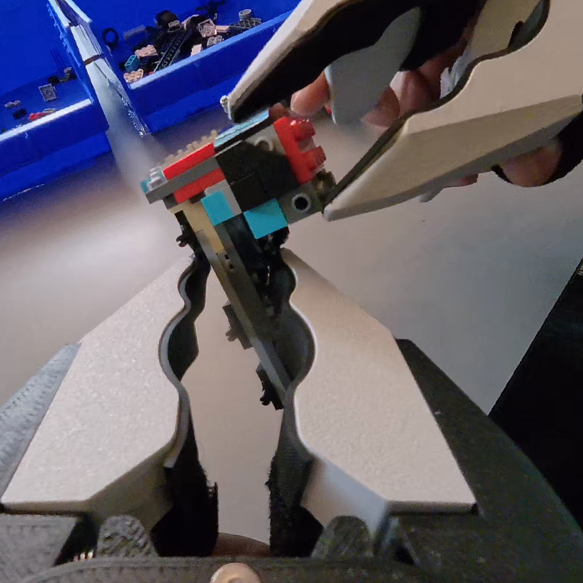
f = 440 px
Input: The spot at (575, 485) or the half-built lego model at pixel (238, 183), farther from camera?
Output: The spot at (575, 485).
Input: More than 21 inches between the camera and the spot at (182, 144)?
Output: No.
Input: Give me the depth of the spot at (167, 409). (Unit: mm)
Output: 76 millimetres.
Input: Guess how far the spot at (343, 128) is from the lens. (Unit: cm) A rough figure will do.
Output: 35 centimetres.
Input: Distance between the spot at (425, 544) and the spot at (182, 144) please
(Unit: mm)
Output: 374 millimetres.
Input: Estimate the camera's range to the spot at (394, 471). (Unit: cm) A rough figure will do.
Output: 7 centimetres.
